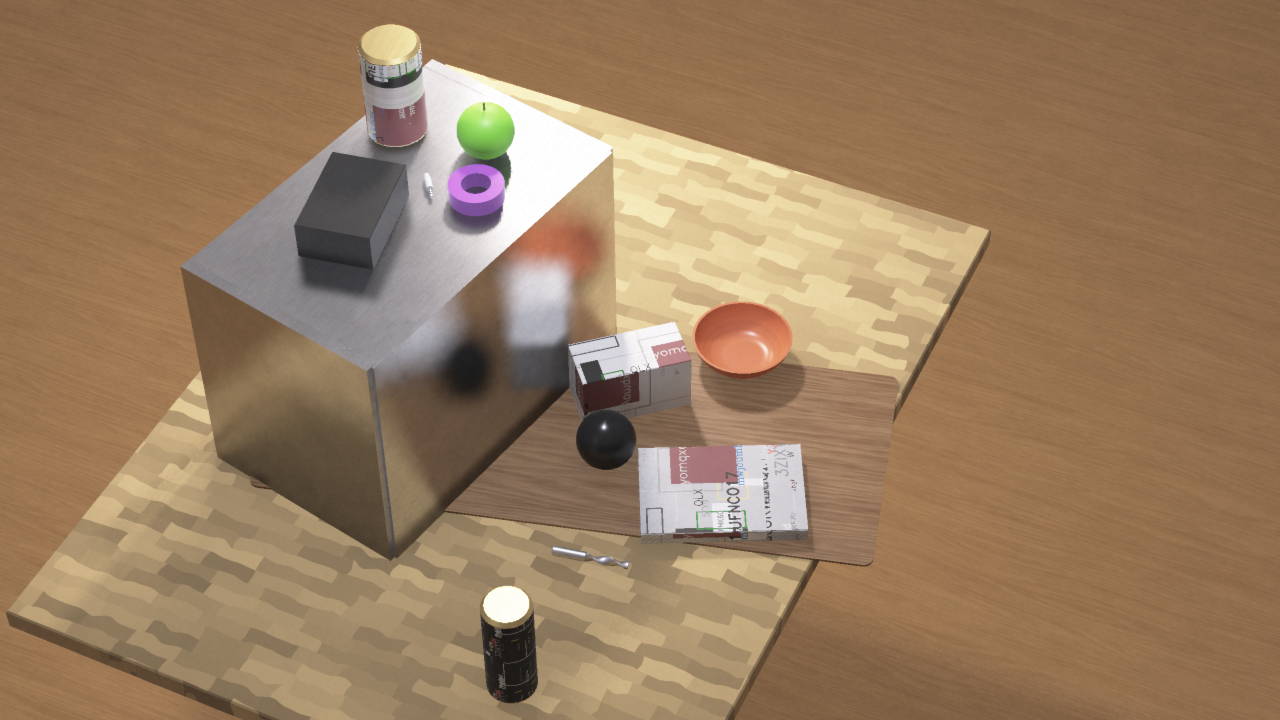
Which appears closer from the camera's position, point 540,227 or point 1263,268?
point 540,227

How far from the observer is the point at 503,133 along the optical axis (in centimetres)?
267.7

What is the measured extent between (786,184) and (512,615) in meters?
0.838

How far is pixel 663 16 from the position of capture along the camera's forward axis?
459.2 cm

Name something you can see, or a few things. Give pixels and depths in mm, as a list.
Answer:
- can (509, 644): 2509 mm

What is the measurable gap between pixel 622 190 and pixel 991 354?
42.59 inches

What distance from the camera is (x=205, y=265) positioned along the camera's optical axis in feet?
8.542

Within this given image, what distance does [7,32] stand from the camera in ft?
15.008

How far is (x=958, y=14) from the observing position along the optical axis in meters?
4.590

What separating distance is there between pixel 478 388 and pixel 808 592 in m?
1.109

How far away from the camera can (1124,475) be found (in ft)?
12.569

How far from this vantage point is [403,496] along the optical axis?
266.8cm

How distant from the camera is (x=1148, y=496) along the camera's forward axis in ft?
12.474

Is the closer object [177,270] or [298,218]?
[298,218]

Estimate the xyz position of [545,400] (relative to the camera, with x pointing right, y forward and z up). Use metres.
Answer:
(-0.106, 2.847, -0.046)

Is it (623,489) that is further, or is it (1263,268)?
(1263,268)

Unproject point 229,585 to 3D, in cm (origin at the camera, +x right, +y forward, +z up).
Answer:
(-43.7, 269.4, -24.0)

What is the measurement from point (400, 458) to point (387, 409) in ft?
0.280
